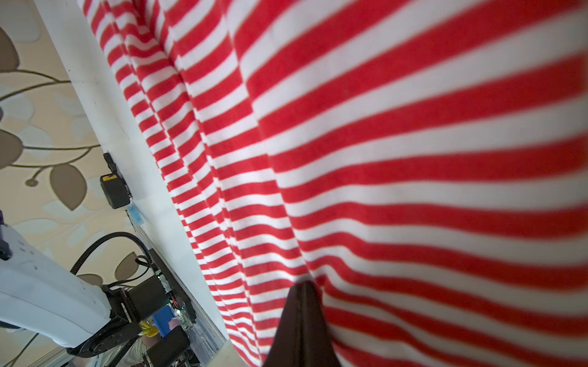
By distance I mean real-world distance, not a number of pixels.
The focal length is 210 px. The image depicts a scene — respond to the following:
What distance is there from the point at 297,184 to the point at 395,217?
0.108ft

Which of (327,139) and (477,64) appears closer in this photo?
(477,64)

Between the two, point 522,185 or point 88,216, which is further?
point 88,216

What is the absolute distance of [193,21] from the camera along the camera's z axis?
0.250ft

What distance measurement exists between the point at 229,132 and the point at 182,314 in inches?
18.40

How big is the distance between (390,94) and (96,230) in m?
0.81

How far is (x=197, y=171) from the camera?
0.12 m

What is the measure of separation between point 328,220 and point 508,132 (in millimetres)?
51

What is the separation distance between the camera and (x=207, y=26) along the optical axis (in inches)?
2.90

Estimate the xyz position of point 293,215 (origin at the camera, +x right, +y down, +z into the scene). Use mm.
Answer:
(-3, 13, 80)

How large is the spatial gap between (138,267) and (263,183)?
834mm

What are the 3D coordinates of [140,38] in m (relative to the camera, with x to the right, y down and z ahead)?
(-0.079, -0.065, 0.100)

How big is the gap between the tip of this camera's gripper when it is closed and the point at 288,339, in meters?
0.03

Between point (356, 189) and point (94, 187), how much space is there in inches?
29.38

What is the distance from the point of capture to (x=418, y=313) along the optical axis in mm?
65

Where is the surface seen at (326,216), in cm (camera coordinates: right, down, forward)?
(0.9, 1.3, 7.4)

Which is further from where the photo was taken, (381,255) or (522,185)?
(381,255)

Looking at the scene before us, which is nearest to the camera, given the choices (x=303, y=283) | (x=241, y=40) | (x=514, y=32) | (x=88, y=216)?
(x=514, y=32)

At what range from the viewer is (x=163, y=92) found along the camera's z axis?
103mm

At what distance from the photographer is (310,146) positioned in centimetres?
6.5

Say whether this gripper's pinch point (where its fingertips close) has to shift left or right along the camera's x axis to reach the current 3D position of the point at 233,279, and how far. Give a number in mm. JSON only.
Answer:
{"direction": "left", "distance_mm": 50}

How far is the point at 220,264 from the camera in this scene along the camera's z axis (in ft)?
0.52

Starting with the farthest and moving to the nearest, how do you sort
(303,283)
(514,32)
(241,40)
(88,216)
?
(88,216) > (303,283) > (241,40) > (514,32)

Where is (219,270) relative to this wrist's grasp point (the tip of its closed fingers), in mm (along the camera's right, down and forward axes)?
(-63, 18, 68)

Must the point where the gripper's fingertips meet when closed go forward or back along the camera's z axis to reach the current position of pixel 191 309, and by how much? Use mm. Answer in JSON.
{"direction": "forward", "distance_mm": 280}

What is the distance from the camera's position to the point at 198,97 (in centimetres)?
9.0

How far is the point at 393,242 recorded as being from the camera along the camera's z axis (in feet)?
0.20
